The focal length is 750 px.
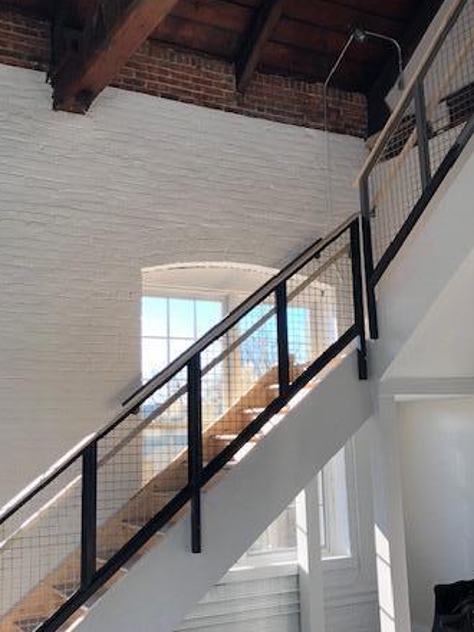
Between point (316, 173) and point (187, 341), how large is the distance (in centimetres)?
186

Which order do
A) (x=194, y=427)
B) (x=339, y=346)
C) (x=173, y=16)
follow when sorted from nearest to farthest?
(x=194, y=427) → (x=339, y=346) → (x=173, y=16)

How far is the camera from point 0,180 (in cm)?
514

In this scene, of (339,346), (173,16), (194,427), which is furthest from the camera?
(173,16)

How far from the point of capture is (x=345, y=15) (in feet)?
20.7

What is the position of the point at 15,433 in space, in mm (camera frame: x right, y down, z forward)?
(-1464, 771, 4947)

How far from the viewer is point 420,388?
16.4 ft

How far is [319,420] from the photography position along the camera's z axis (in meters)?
4.58

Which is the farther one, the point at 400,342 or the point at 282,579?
the point at 282,579

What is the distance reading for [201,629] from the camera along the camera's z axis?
5485 millimetres

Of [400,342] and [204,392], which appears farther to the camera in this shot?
[204,392]

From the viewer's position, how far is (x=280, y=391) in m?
4.44

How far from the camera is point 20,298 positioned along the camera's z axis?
509cm

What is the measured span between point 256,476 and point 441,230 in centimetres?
172

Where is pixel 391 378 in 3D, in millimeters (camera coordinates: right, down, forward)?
(989, 399, 4856)

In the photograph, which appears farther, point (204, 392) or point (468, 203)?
point (204, 392)

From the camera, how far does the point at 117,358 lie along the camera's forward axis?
536 cm

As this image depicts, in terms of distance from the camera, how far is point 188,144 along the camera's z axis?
5908mm

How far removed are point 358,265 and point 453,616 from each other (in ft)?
7.33

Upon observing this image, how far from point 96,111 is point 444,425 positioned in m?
3.63

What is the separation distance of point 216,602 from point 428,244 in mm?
3080

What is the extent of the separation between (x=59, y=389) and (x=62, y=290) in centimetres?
69

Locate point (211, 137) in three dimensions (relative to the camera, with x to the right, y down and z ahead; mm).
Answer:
(-203, -1439, 6028)
